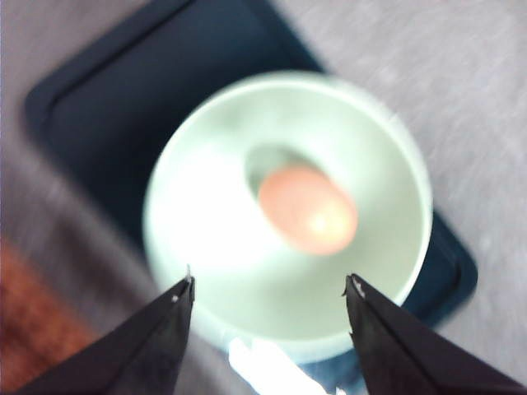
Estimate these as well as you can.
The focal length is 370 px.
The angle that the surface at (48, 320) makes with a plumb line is 87°.
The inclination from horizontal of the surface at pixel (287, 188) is 25°.
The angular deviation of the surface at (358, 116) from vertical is 19°.
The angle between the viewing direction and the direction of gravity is 8°.
